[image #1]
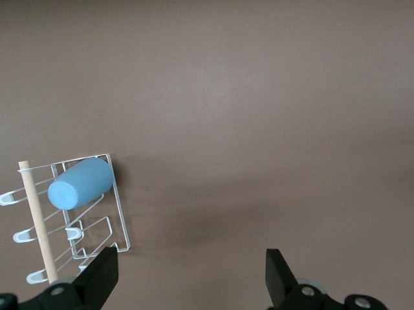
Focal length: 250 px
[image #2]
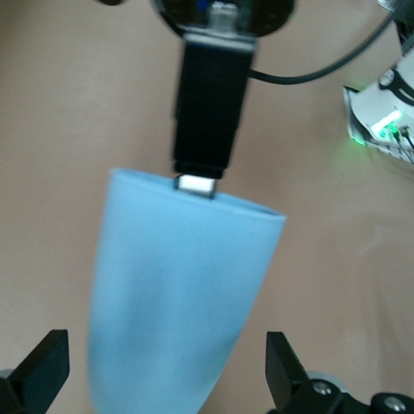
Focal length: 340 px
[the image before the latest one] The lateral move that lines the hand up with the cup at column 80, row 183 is 20.8 cm left.
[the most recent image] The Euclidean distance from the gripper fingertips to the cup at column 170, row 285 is 2.9 cm.
